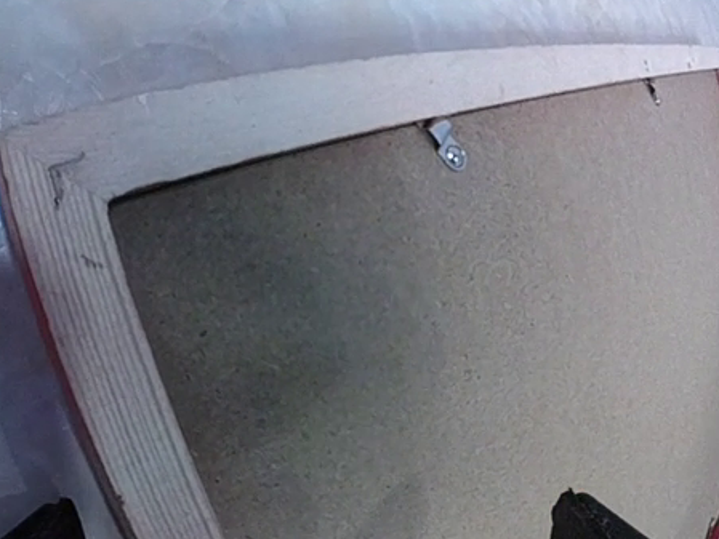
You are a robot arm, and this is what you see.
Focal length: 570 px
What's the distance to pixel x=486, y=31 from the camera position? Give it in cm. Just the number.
17.5

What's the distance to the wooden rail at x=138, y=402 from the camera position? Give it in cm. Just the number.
9.2

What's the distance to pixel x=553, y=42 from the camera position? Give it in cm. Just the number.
20.3

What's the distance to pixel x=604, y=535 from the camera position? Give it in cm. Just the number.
7.8

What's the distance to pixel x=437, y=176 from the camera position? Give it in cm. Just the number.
14.6

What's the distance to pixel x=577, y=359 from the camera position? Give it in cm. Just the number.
18.8

